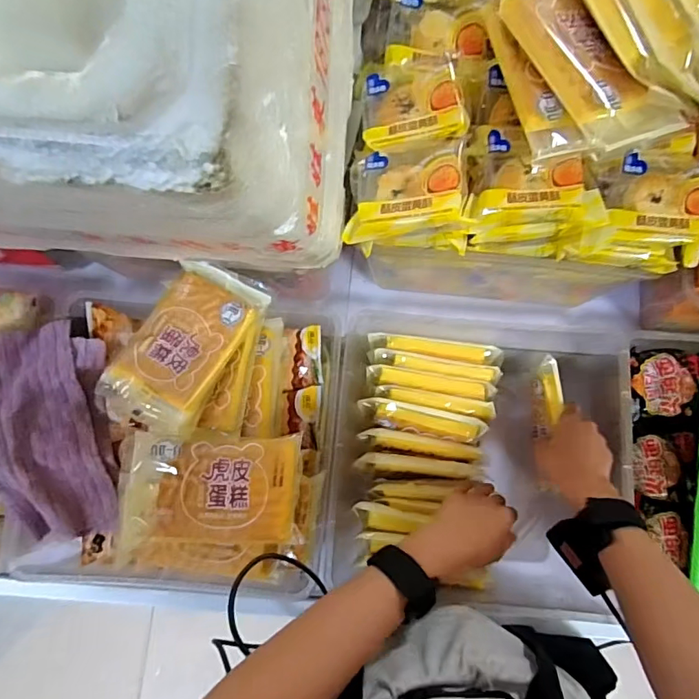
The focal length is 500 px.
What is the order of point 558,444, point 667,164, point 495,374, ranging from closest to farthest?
point 667,164
point 558,444
point 495,374

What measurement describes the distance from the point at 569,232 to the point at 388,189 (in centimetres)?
15.8

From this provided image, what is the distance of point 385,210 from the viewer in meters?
0.393

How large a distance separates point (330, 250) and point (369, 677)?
12.78 inches

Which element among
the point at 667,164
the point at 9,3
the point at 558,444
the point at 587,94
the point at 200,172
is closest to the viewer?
the point at 200,172

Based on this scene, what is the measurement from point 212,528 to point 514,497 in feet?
1.327

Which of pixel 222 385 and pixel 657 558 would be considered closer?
pixel 657 558

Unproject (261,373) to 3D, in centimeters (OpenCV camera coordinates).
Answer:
(-8.8, 2.7, 51.6)

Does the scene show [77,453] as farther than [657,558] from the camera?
Yes

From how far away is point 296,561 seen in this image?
1.526 ft

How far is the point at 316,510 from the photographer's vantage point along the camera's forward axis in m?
0.484

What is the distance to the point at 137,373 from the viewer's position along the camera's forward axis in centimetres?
47.6

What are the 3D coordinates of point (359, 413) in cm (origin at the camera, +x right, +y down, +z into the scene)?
(1.3, 7.5, 55.8)

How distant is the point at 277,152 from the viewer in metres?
0.222

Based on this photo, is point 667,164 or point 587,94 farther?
point 667,164

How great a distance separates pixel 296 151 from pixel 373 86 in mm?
225

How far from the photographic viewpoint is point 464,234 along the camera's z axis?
424 mm

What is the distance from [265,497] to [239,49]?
1.180 feet

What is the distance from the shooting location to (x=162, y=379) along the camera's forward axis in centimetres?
47.5

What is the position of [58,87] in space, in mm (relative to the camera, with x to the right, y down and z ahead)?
(-87, -78, 164)

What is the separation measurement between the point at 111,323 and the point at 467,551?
1.432 ft

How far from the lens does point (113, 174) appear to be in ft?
0.572

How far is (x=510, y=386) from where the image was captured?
0.674m
